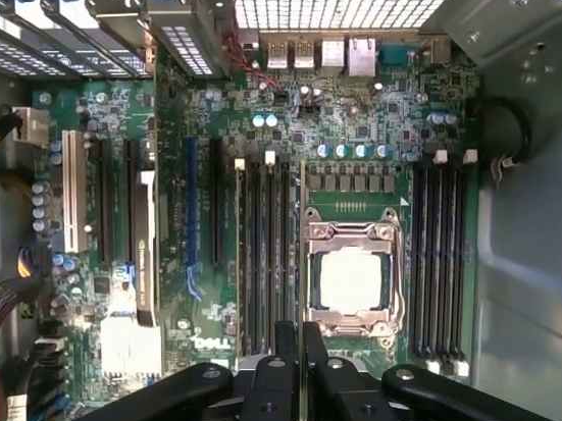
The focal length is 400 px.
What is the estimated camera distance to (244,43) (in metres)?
0.256

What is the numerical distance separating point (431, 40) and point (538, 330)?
185mm

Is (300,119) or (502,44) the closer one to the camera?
(502,44)

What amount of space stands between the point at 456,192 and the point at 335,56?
0.127 metres

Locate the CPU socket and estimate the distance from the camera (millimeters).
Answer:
(352, 277), 285 millimeters

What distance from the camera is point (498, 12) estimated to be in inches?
7.33

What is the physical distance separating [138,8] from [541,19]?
0.565 ft

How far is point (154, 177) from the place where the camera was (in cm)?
21.8

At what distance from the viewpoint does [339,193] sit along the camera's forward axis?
28.8 centimetres

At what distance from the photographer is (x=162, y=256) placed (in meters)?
0.227

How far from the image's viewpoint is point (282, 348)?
12.5 centimetres

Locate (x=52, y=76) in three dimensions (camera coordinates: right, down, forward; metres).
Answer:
(-0.161, -0.094, 0.275)

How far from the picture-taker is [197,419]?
93mm

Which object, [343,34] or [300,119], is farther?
[300,119]

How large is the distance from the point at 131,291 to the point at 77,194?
0.262ft

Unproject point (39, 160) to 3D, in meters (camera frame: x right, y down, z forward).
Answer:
(-0.176, -0.036, 0.284)

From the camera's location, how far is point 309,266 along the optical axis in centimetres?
28.6

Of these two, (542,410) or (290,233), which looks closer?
(542,410)
